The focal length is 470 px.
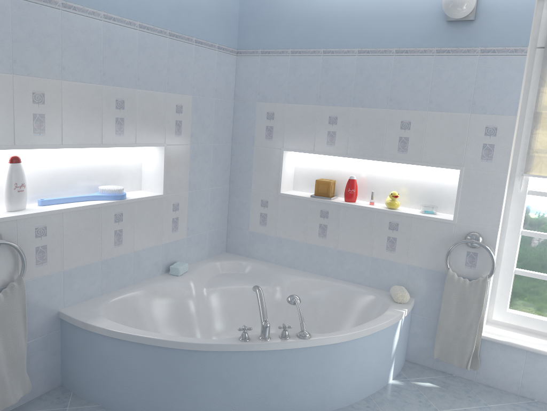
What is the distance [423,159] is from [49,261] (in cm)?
227

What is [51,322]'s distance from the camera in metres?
2.55

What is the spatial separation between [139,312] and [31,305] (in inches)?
26.6

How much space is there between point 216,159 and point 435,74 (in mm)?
1650

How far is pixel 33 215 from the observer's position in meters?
2.36

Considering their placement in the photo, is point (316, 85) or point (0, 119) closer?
point (0, 119)

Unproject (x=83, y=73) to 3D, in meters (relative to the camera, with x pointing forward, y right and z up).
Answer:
(2.48, -1.00, 0.69)

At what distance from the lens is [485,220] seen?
9.44ft

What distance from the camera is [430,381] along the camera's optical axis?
2.98 m

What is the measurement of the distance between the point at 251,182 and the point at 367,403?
1787 millimetres

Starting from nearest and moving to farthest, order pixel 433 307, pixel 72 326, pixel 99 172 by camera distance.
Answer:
pixel 72 326 < pixel 99 172 < pixel 433 307

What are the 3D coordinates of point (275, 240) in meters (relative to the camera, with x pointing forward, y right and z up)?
(3.64, 0.02, -0.27)

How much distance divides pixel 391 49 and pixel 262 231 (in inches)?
63.4

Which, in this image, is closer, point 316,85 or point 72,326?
point 72,326

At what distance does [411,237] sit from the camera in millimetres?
3118

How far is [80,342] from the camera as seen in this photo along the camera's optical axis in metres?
2.51

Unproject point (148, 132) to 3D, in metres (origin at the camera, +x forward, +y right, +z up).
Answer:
(2.95, -0.78, 0.45)

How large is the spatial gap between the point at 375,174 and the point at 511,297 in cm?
119

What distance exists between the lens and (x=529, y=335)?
2975 millimetres

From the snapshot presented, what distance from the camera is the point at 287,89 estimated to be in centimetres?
344

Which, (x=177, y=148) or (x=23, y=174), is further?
(x=177, y=148)

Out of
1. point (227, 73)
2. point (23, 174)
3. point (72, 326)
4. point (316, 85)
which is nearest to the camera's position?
point (23, 174)

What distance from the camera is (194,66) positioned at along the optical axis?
10.6 ft
